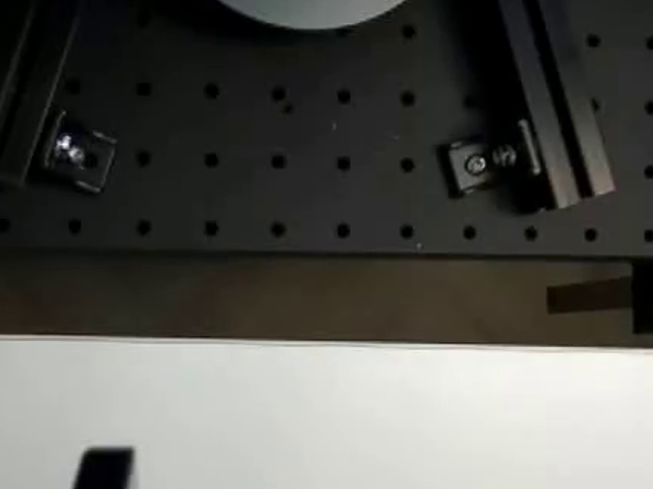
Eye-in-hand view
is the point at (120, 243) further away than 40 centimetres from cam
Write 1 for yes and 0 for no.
1
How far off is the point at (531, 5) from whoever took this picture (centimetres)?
About 57.2 centimetres
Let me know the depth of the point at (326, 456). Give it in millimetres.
About 524 millimetres
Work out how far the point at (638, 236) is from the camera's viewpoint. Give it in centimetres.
About 58.9 centimetres
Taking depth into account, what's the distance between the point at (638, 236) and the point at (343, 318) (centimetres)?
About 68.7 centimetres
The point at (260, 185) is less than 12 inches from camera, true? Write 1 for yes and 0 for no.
0
